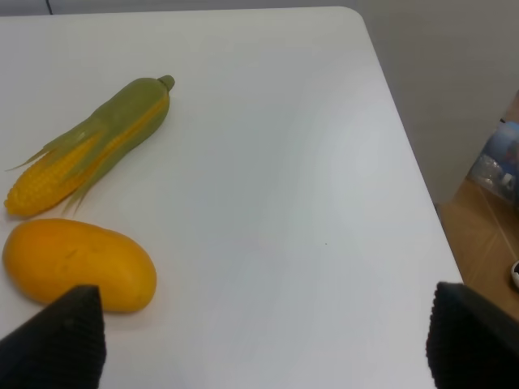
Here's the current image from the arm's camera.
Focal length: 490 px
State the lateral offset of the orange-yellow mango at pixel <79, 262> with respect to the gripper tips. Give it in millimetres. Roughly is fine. Left 125 millimetres.
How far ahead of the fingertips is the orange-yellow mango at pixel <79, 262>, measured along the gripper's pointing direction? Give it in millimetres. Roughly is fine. 212 millimetres.
